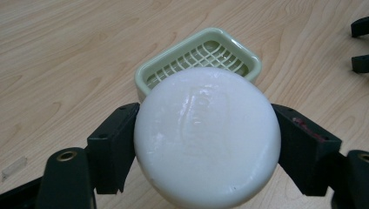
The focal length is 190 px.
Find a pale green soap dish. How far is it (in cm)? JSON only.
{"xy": [200, 56], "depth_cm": 22.1}
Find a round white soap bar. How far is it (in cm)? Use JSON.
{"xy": [206, 136], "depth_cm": 7.3}
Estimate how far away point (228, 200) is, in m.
0.065
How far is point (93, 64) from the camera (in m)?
0.231
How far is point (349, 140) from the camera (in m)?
0.195
